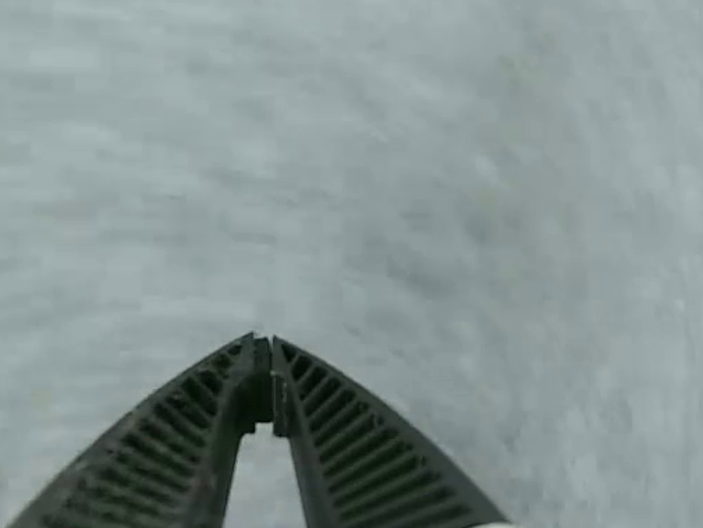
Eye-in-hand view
distance camera the spot at (681, 408)
In inches, please.
=> around 9.6 inches
What is the distance between the camera and the spot at (387, 307) (inches)?
=> around 8.6 inches
distance camera the spot at (405, 180)
In inches, please.
=> around 8.9 inches
